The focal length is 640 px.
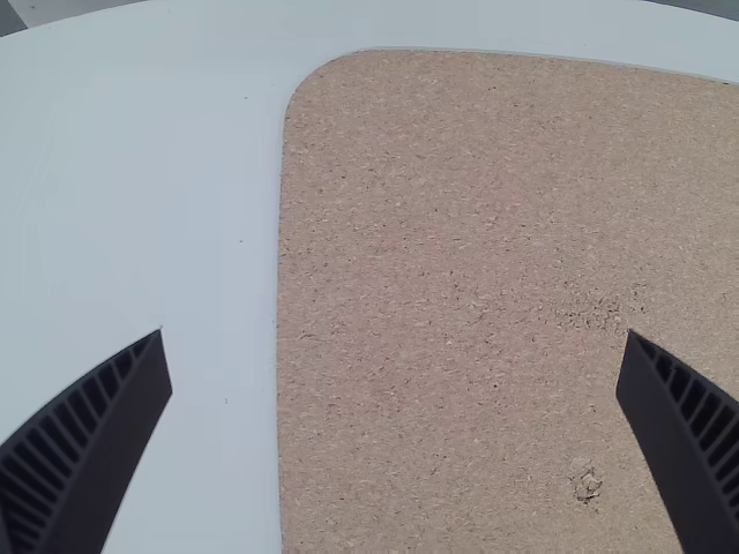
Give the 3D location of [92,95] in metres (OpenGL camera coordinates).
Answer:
(-0.145, 0.092, -0.256)

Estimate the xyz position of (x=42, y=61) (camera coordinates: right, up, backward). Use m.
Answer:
(-0.185, 0.118, -0.259)

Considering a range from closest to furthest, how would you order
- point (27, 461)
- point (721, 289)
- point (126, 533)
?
point (27, 461) → point (126, 533) → point (721, 289)

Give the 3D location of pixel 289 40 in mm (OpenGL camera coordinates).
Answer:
(-49, 112, -265)

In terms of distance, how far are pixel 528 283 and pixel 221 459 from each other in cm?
13.9

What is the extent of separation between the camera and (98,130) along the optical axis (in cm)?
25.3

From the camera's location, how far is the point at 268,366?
0.784ft

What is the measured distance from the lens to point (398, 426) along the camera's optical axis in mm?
235

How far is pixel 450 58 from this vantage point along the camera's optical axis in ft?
0.87

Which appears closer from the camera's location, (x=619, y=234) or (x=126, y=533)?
(x=126, y=533)

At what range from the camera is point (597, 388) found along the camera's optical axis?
240 millimetres

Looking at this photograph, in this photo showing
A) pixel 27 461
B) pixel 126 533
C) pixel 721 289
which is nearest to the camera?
pixel 27 461

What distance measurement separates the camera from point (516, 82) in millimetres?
265

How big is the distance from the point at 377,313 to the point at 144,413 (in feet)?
0.45

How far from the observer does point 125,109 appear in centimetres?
25.5

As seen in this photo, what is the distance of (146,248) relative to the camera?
24.5 centimetres

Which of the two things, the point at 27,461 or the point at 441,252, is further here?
the point at 441,252

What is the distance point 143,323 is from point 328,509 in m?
0.10

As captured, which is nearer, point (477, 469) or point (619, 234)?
point (477, 469)

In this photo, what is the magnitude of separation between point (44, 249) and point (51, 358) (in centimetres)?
4.9

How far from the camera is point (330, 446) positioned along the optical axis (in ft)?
0.76

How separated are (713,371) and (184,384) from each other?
0.723ft

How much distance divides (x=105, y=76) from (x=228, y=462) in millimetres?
186
